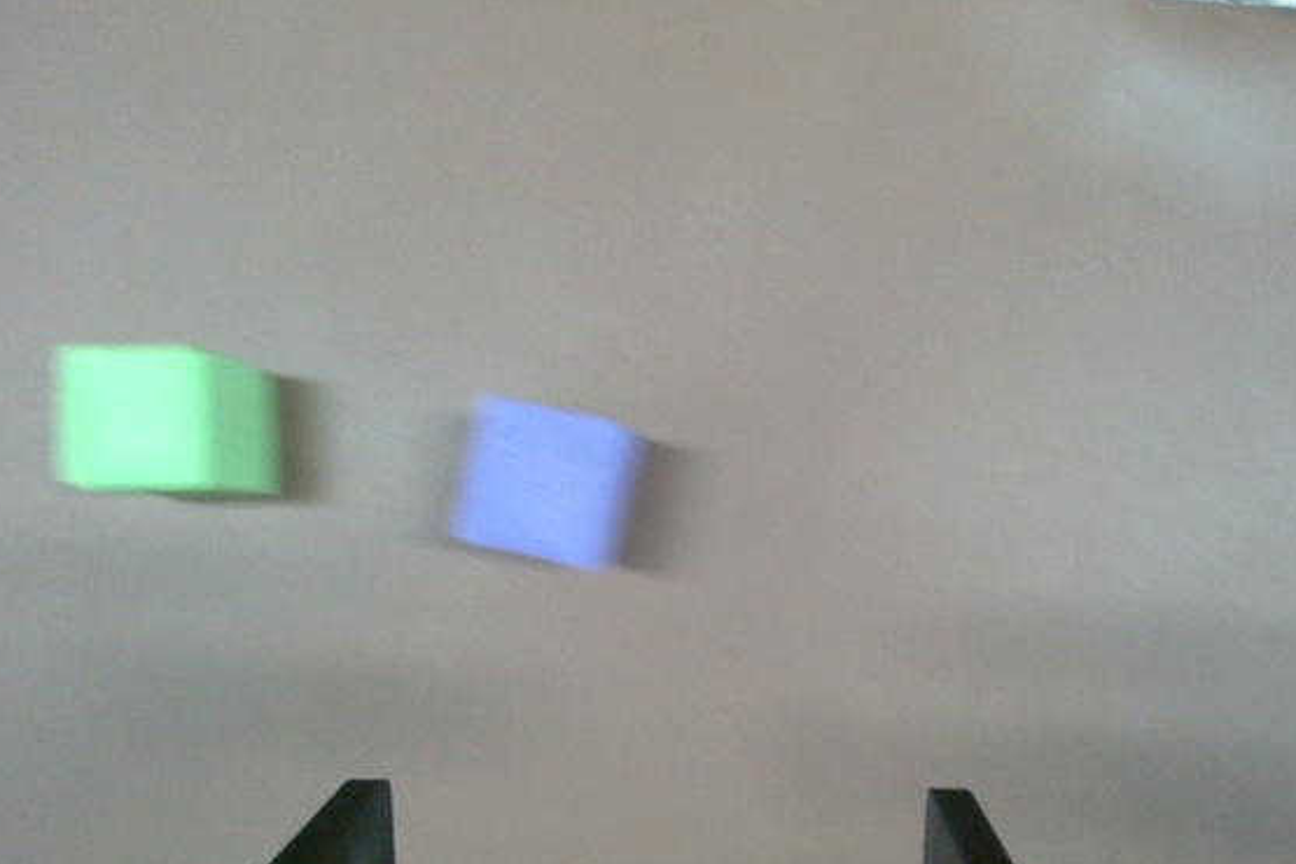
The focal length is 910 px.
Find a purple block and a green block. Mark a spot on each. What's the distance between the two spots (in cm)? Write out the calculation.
Purple block: at (547, 482), depth: about 37.9 cm
Green block: at (166, 419), depth: about 37.9 cm
Difference across the image: about 16.4 cm
Depth difference = 37.9 - 37.9 = 0.0 cm
Total distance = sqrt(difference across the image^2 + depth difference^2) = sqrt(16.4^2 + 0.0^2) = 16.4 cm
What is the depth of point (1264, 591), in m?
0.431
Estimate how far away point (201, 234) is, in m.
0.445
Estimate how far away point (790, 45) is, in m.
0.445
